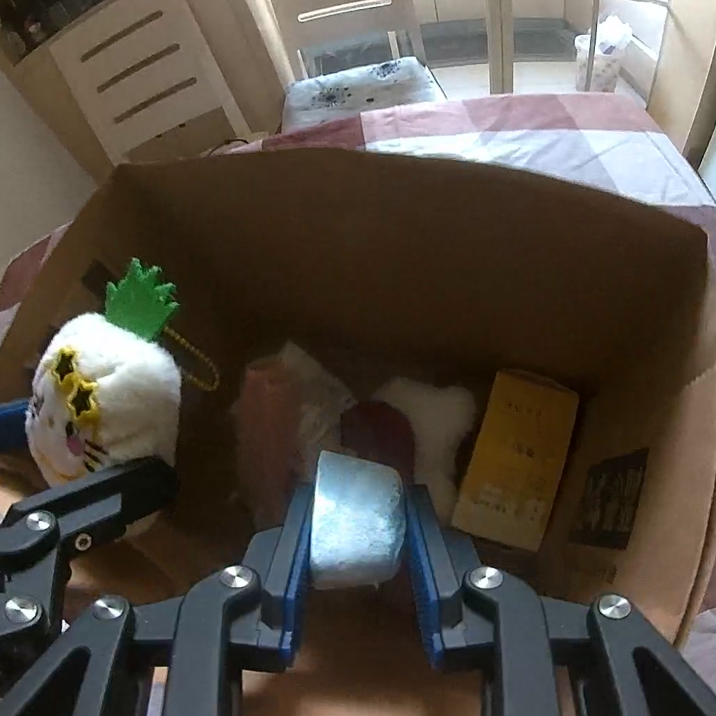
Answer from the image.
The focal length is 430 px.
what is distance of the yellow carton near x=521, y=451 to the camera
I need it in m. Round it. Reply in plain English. Along the camera's viewing axis, the yellow carton near x=521, y=451 is 0.19m out.
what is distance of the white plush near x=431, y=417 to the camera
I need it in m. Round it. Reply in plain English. Along the camera's viewing axis, the white plush near x=431, y=417 is 0.20m out.
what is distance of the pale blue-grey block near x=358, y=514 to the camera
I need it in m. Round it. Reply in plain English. Along the camera's viewing axis, the pale blue-grey block near x=358, y=514 is 0.10m out.
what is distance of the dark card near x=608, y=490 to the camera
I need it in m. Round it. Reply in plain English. Along the camera's viewing axis, the dark card near x=608, y=490 is 0.12m out.
